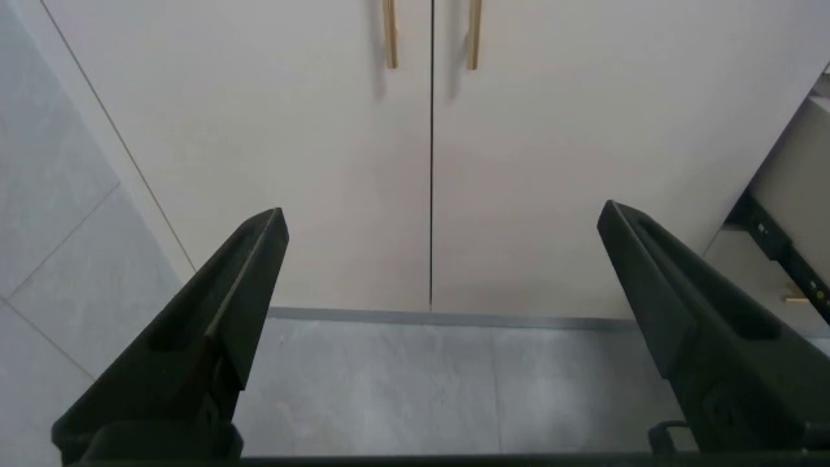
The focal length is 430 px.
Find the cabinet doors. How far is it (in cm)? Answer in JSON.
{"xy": [558, 155], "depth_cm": 54.9}
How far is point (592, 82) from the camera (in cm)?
47.8
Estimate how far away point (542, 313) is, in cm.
79.6
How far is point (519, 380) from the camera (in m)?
0.839
